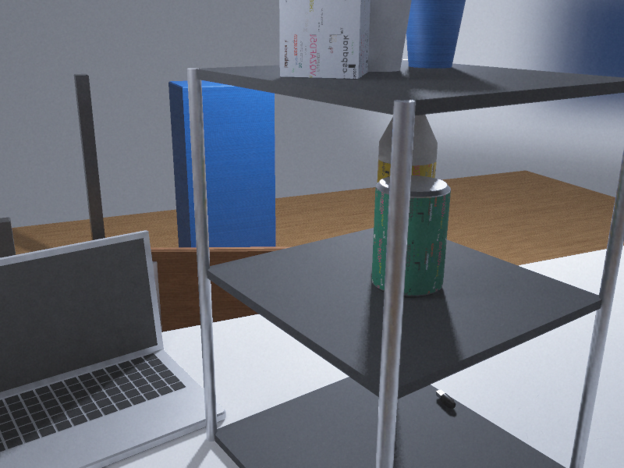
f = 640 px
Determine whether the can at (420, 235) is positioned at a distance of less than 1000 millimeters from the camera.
Yep

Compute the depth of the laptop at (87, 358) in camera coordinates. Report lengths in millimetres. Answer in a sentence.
Its depth is about 897 millimeters.

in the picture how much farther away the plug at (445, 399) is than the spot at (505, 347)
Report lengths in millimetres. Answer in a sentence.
The plug at (445, 399) sits 271 millimeters further back.

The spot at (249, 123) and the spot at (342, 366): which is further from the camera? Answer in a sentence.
The spot at (249, 123) is more distant.

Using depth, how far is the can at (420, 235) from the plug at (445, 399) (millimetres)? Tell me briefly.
Just about 312 millimeters.

